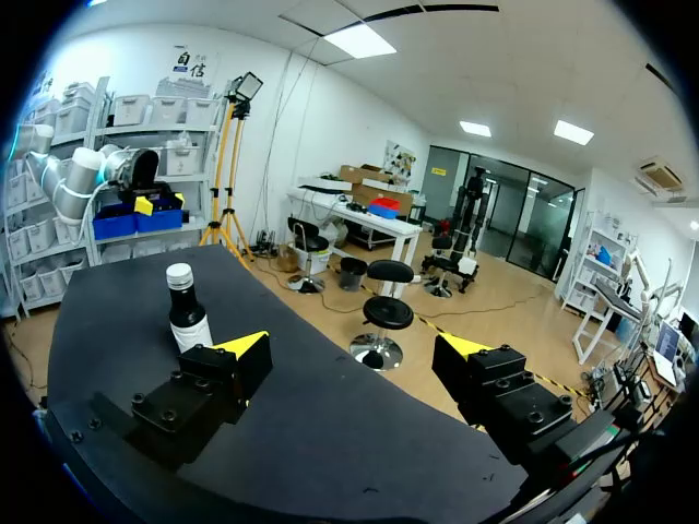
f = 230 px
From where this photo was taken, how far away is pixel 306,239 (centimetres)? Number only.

183.1

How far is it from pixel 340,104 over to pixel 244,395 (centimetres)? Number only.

340.6

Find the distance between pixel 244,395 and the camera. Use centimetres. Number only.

7.3

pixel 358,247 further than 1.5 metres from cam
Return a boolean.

true

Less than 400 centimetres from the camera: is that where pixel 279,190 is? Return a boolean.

true

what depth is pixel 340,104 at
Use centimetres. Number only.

264.0

